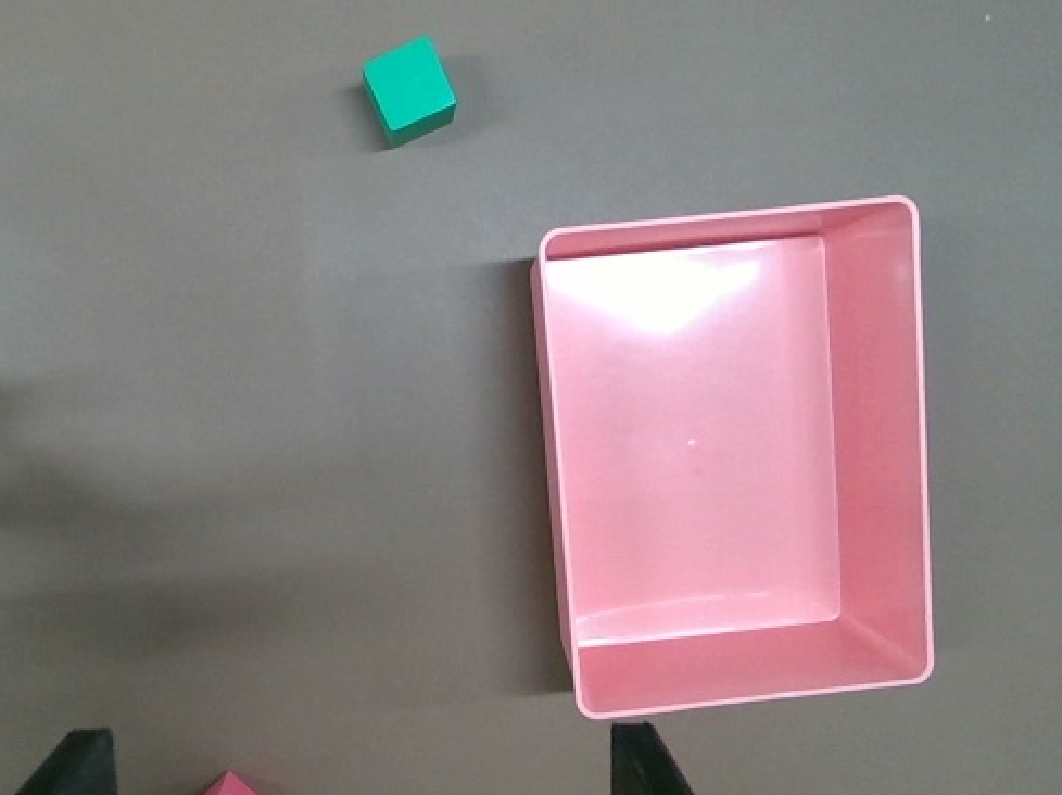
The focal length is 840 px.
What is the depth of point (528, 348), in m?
0.626
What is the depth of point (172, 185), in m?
0.606
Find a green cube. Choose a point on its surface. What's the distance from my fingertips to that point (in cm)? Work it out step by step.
Where the fingertips would meet: at (364, 737), depth ~ 16.4 cm
Green cube: at (407, 85), depth ~ 55.2 cm
Forward = object depth - fingertip depth = 55.2 - 16.4 = 38.8 cm
Right of the fingertips ~ 0.2 cm
Down from the fingertips ~ -28.7 cm
Straight-line distance = sqrt(forward**2 + right**2 + down**2) = sqrt(38.8**2 + 0.2**2 + (-28.7)**2) = 48.3 cm
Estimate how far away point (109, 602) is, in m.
0.643
